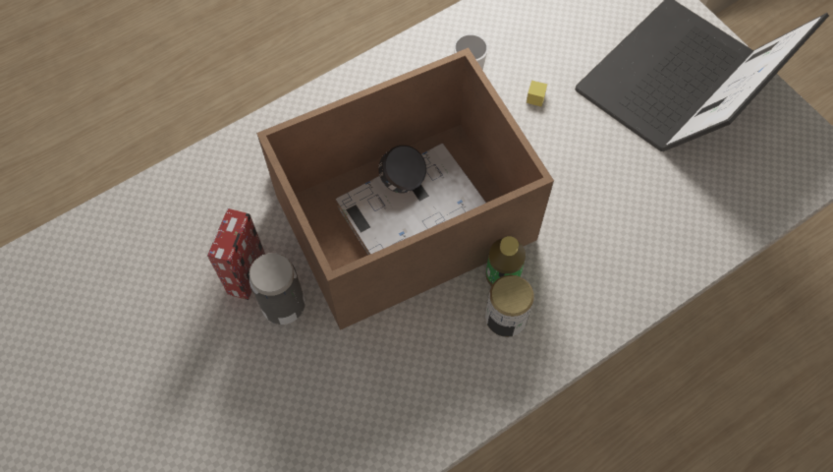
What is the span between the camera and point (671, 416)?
82.47 inches

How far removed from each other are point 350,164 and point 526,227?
363 mm

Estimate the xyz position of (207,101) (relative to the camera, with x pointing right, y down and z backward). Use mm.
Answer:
(-614, -394, -2513)

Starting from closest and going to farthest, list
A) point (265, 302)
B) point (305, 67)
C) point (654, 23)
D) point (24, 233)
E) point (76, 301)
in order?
point (265, 302) < point (76, 301) < point (654, 23) < point (24, 233) < point (305, 67)

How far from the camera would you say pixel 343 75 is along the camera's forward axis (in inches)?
68.90

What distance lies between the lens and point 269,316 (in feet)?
4.85

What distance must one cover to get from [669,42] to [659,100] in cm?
15.1

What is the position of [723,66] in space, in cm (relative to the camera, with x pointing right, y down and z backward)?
(62.5, -34.5, -174.0)

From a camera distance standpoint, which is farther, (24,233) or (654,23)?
(24,233)

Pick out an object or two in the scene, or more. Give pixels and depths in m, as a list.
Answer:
- block (536, 92): 1.688 m
- jar (277, 288): 1.385 m

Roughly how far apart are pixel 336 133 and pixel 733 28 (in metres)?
1.64

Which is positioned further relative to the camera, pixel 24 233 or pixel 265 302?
pixel 24 233

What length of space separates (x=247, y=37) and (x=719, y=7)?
1.45 meters

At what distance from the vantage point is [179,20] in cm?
264.8

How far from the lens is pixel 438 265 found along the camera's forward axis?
4.795 ft

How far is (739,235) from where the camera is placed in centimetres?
158.5

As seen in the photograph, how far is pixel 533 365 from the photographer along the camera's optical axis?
1476 mm

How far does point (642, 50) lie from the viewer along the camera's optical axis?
1760 mm
